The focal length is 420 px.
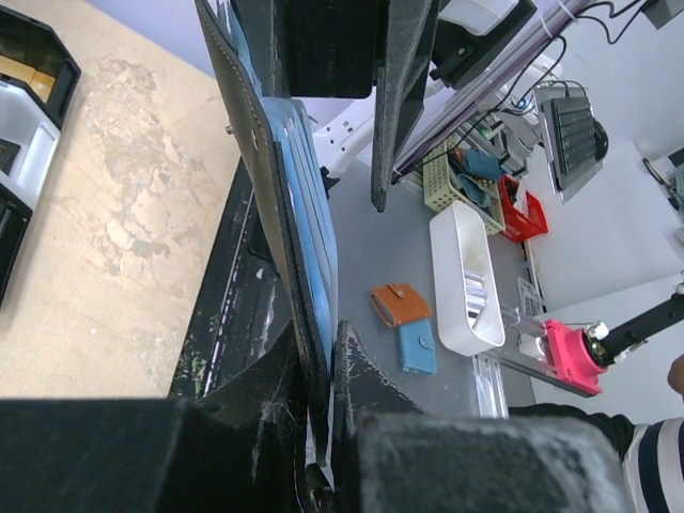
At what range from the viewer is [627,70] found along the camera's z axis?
92.02 inches

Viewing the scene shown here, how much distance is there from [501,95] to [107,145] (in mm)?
702

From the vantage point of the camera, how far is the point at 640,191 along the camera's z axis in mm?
2638

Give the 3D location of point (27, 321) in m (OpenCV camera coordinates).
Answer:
(-0.329, 0.063, 0.422)

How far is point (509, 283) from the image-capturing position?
9.281ft

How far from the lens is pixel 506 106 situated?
0.828 metres

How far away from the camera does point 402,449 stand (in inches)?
1.25

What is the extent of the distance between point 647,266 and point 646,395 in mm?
810

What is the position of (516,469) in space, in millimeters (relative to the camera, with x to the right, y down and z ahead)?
(13, 16, 31)

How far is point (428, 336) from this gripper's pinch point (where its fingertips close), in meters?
0.630

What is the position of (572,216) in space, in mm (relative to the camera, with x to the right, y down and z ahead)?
(1646, -320, 3020)

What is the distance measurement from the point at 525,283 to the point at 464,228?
7.524 ft

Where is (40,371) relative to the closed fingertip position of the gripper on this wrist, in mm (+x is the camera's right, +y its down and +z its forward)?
(-298, 86, 261)

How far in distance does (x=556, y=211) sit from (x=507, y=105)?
266.6 cm

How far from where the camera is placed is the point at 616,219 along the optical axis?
270.8 cm

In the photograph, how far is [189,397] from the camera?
19.17 inches

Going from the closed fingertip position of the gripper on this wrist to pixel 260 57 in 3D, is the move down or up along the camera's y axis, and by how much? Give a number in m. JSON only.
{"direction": "up", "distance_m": 0.096}

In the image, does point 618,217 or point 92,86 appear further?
point 618,217

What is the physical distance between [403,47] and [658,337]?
8.270 feet

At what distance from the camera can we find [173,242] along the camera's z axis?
1.860ft

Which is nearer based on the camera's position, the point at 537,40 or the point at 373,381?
the point at 373,381

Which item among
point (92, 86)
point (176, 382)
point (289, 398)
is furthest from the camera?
point (92, 86)

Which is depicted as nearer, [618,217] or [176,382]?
[176,382]

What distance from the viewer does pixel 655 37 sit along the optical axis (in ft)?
7.193

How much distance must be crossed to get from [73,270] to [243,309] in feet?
0.681

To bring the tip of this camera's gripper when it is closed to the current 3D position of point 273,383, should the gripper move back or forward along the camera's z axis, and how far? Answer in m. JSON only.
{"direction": "back", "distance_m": 0.060}

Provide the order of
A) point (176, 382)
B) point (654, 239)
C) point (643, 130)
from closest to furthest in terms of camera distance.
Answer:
point (176, 382), point (654, 239), point (643, 130)
